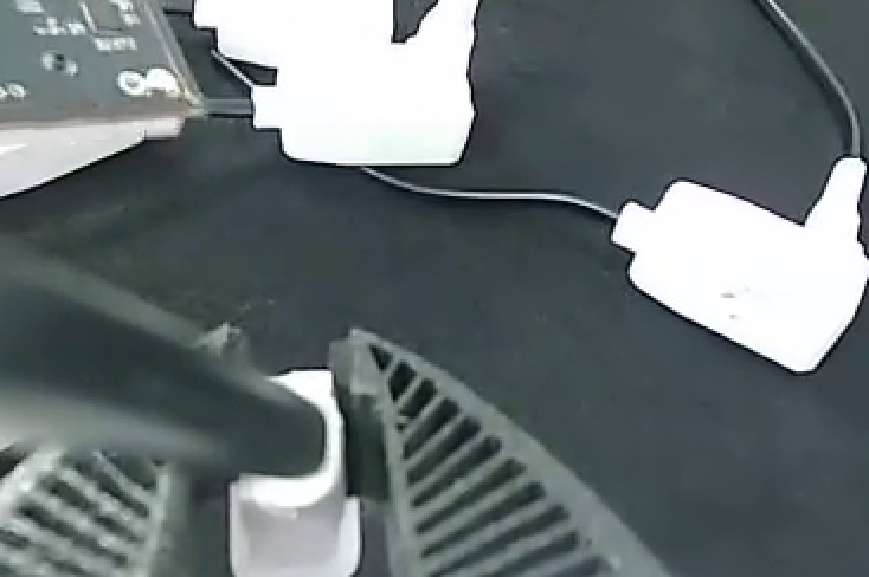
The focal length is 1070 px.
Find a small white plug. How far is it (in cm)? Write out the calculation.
Pixel: (344, 105)
Endpoints: (285, 61), (470, 61)
Span in the image = 470 − 285 = 185 px
True span ≈ 4.9 cm
Distance from the camera = focal length × true span / span in the image = 1070 × 4.9 / 185 = 28.3 cm
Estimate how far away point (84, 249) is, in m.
0.268
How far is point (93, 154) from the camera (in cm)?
27.9
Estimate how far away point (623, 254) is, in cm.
27.2
